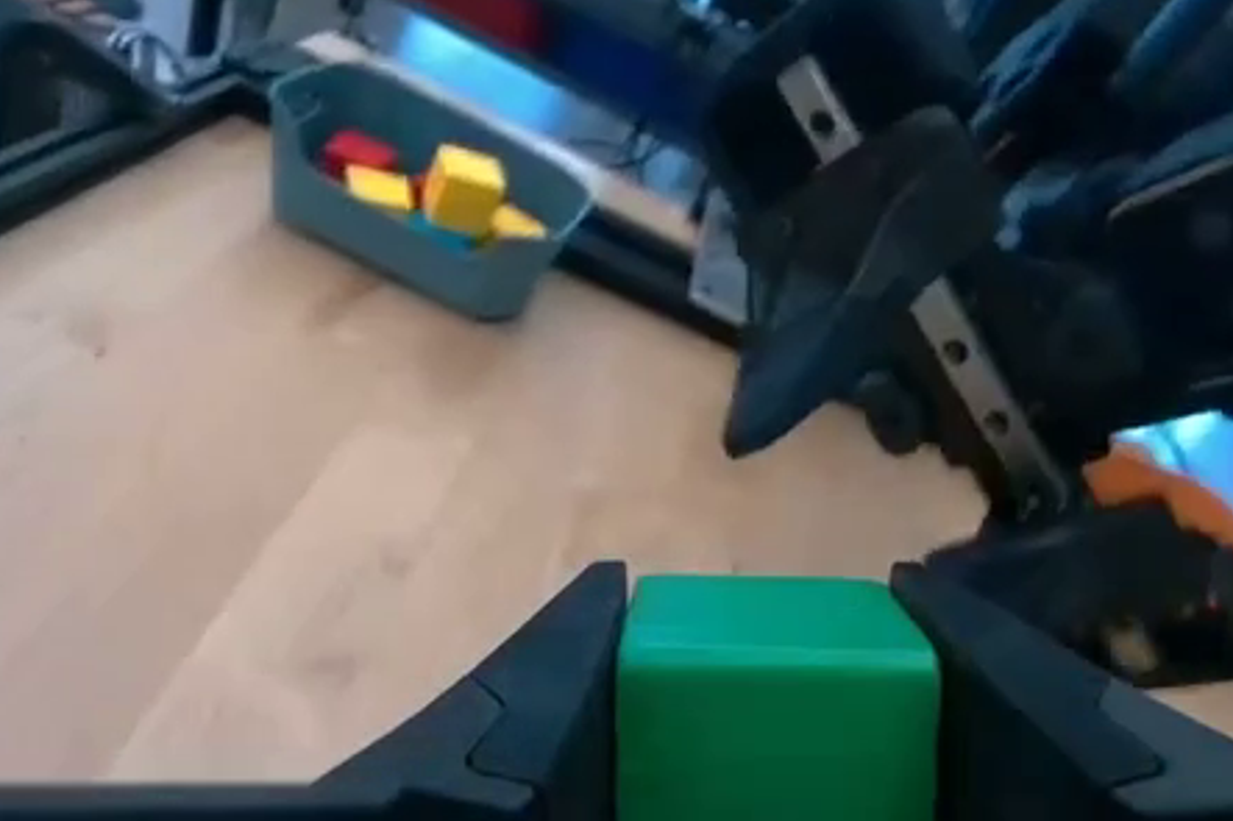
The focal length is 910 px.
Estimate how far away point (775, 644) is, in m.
0.083
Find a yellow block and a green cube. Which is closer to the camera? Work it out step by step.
Yellow block: at (463, 185), depth ≈ 44.1 cm
Green cube: at (772, 666), depth ≈ 8.0 cm
Comparison: 8.0 < 44.1
Answer: green cube
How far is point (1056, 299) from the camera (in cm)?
20.6
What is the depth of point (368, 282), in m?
0.447
